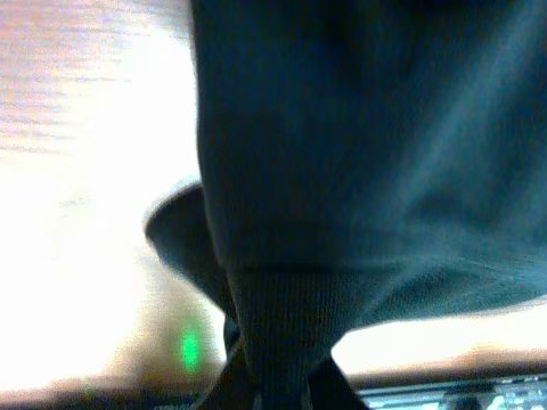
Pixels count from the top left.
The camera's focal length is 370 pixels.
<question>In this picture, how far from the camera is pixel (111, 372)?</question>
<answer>around 28.1 centimeters</answer>
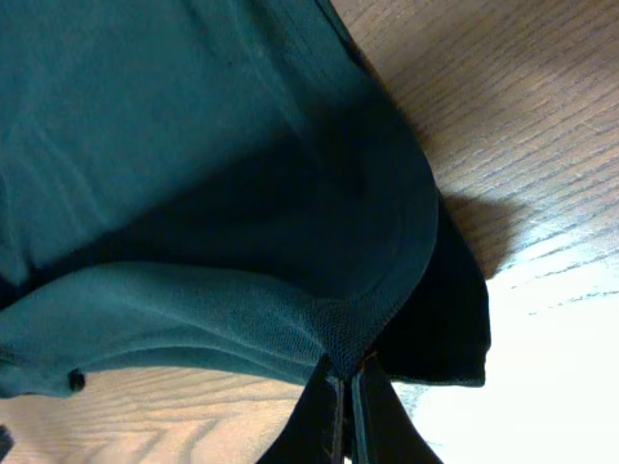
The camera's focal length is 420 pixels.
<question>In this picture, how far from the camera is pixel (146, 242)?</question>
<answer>around 28.7 centimeters</answer>
